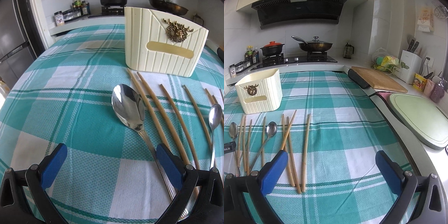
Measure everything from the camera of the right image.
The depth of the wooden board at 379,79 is 19 in.
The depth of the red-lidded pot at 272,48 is 27 in.
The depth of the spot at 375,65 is 31 in.
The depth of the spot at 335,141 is 10 in.
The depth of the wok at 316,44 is 29 in.
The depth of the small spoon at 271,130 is 10 in.
